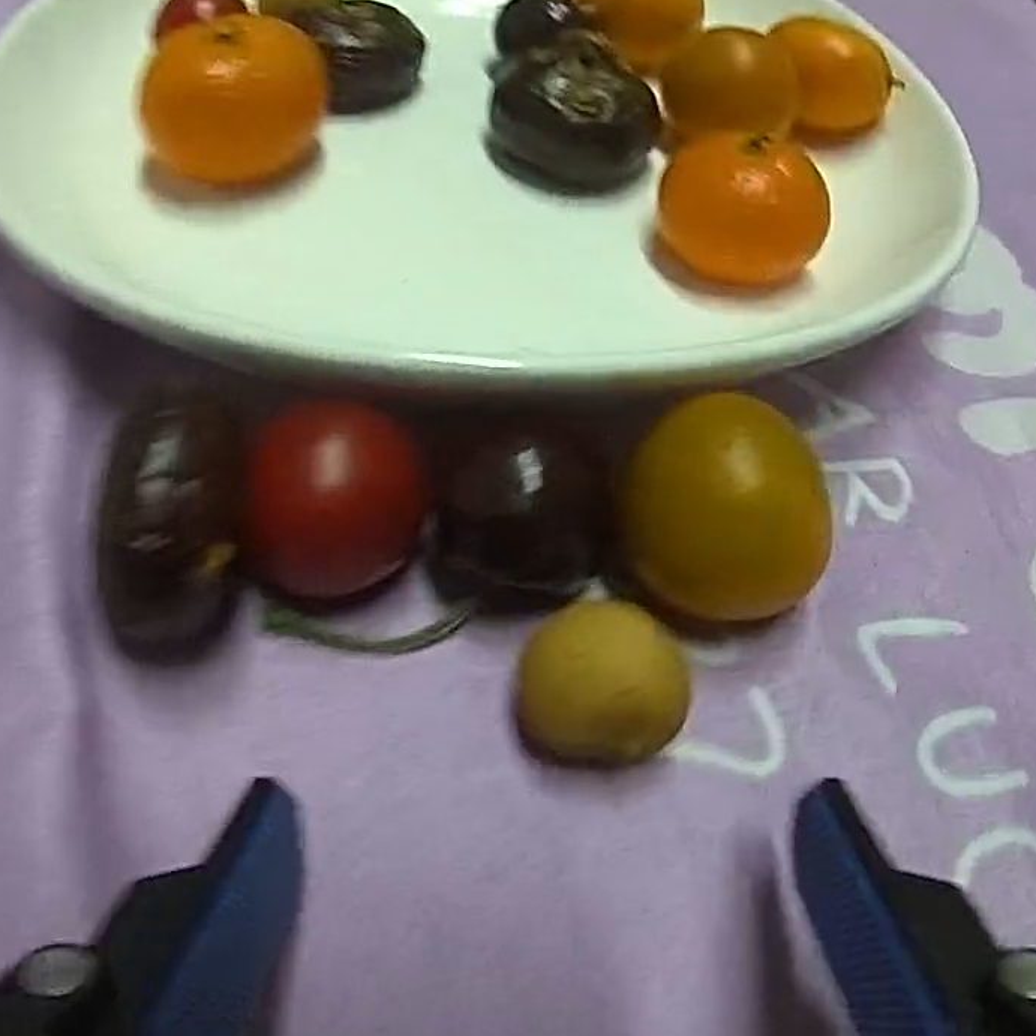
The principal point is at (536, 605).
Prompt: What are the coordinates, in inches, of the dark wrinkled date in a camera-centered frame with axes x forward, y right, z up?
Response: (4.7, -2.0, 0.1)

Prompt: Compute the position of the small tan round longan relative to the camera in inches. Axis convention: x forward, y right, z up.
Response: (5.0, 0.3, -0.7)

